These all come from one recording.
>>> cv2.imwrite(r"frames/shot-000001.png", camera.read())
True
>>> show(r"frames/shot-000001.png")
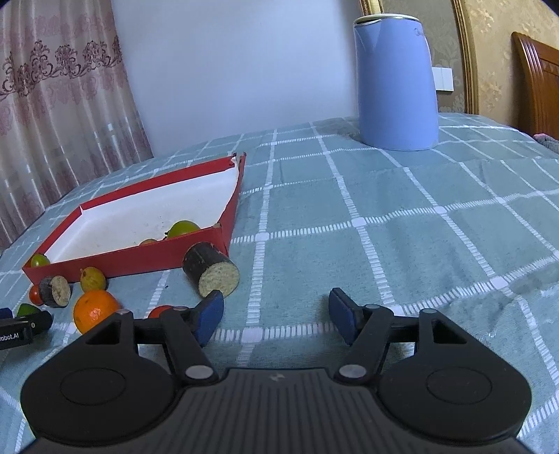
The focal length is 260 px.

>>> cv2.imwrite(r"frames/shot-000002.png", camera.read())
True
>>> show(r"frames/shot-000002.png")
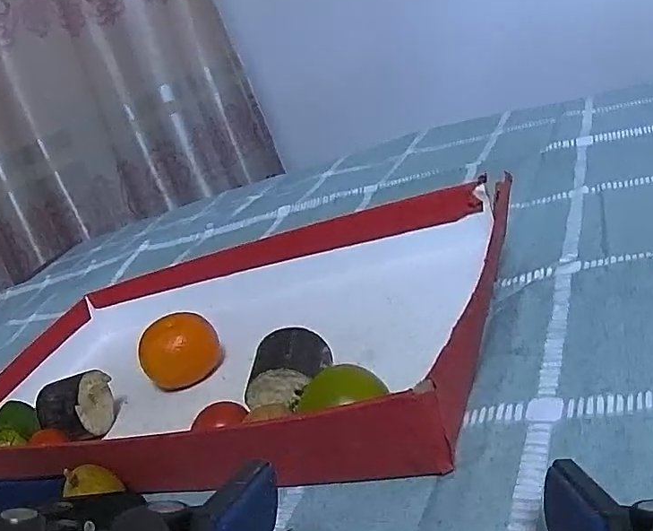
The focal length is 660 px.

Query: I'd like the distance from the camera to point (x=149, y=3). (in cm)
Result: 137.0 centimetres
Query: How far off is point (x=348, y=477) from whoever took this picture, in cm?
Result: 22.6 centimetres
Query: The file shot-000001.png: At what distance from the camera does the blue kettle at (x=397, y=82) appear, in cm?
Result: 31.4 centimetres
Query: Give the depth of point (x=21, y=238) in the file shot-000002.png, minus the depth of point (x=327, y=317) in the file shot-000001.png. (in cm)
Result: 103.1 centimetres
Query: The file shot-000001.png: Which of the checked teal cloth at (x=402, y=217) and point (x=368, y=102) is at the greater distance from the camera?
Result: point (x=368, y=102)
